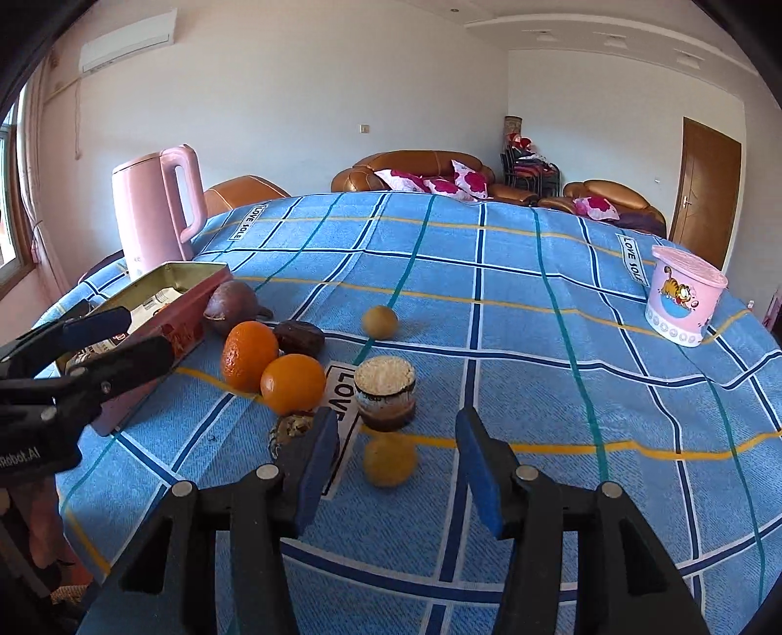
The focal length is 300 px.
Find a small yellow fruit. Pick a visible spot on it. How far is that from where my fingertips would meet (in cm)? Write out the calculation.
Where the fingertips would meet: pixel (397, 418), depth ≈ 12.9 cm
Small yellow fruit: pixel (390, 460), depth ≈ 12.9 cm
Forward = object depth - fingertip depth = 12.9 - 12.9 = 0.0 cm
Right of the fingertips ≈ -0.3 cm
Down from the fingertips ≈ 2.1 cm
Straight-line distance = √(forward² + right² + down²) = √(0.0² + (-0.3)² + 2.1²) = 2.1 cm
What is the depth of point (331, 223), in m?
0.413
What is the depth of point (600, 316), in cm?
24.8
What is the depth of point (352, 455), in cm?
14.9
